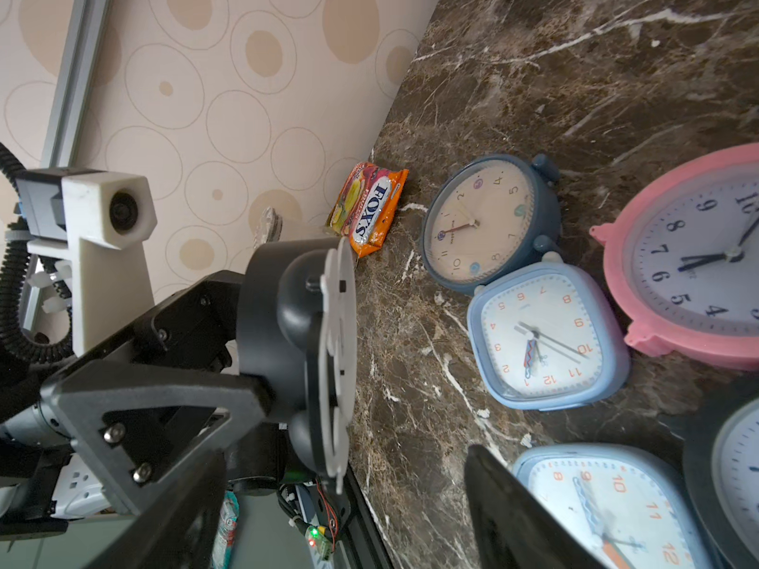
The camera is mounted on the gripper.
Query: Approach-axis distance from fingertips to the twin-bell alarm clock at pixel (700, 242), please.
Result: About 10.9 cm, forward only.
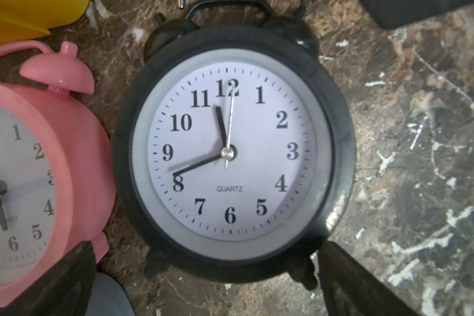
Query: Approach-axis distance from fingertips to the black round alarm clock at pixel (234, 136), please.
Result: About 3.4 cm, forward only.
